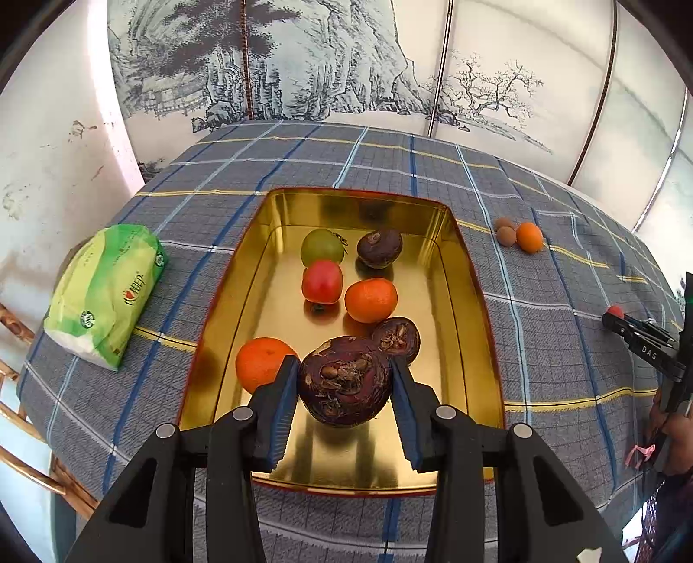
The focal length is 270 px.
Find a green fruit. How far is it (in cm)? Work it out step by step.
Pixel: (323, 246)
Edges: (300, 250), (346, 243)
Apparent size = sqrt((346 - 300)**2 + (250 - 243)**2) = 47 px
True size ~ 3.9 cm
Distance from the camera = focal length * true size / apparent size = 270 * 3.9 / 47 = 22.4 cm
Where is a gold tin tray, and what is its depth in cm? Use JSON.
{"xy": [468, 277], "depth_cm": 19.1}
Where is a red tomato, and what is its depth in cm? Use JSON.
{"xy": [322, 282], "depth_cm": 19.7}
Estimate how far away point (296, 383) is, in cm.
10.7
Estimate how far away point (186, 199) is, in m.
0.317
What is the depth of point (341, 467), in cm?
14.4
